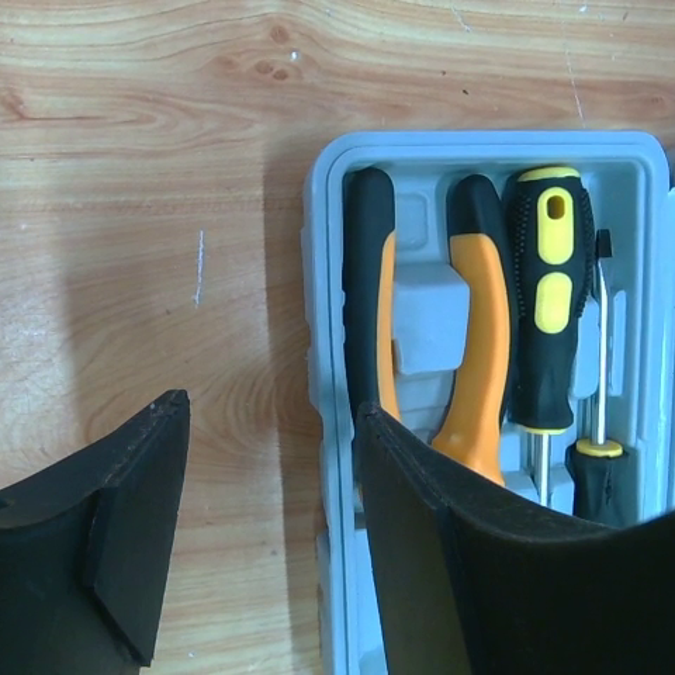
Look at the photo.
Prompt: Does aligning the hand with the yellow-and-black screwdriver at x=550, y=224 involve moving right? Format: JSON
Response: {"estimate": true}

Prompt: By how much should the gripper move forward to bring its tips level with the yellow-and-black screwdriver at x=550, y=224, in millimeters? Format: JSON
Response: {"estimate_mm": 52}

